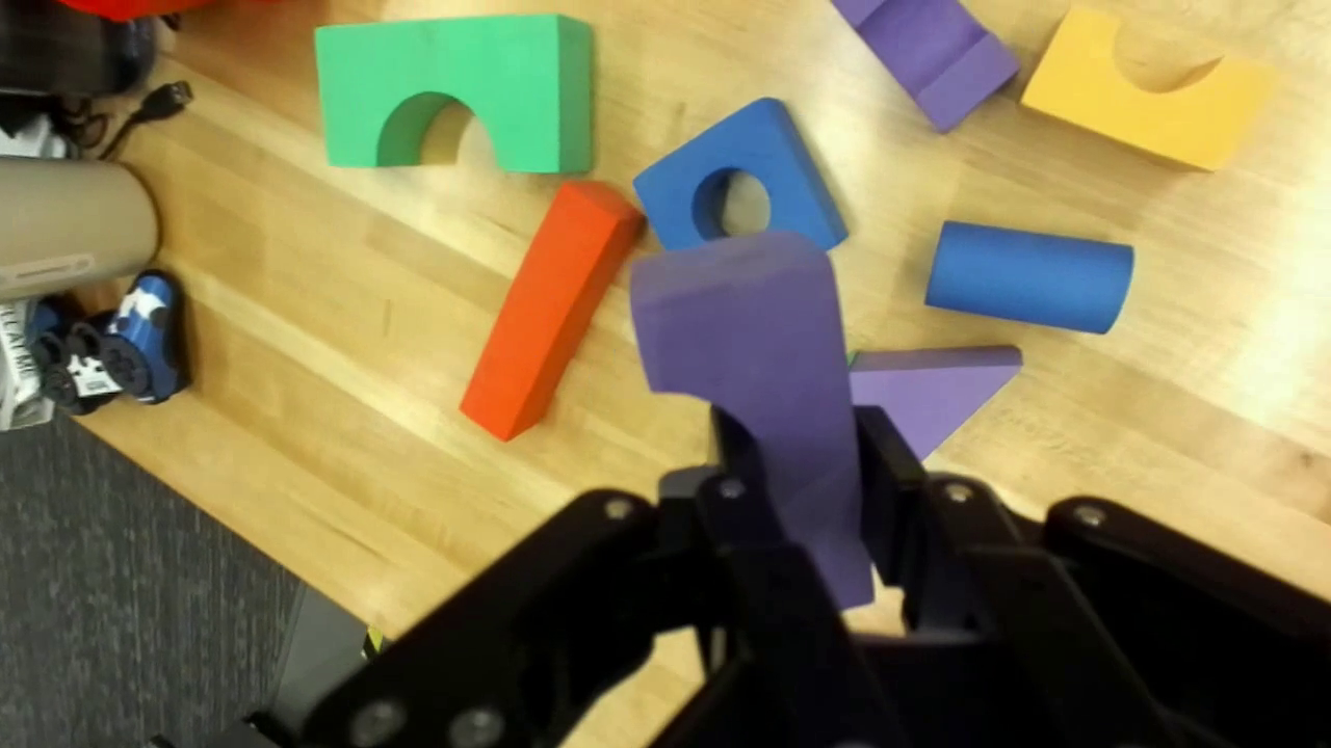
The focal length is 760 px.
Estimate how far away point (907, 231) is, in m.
0.364
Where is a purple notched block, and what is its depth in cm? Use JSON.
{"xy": [949, 60], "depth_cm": 31.6}
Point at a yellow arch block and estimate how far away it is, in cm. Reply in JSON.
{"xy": [1185, 123], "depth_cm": 28.6}
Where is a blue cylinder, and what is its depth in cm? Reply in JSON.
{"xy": [1023, 276], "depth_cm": 31.8}
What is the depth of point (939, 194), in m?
0.355
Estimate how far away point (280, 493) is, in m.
0.578
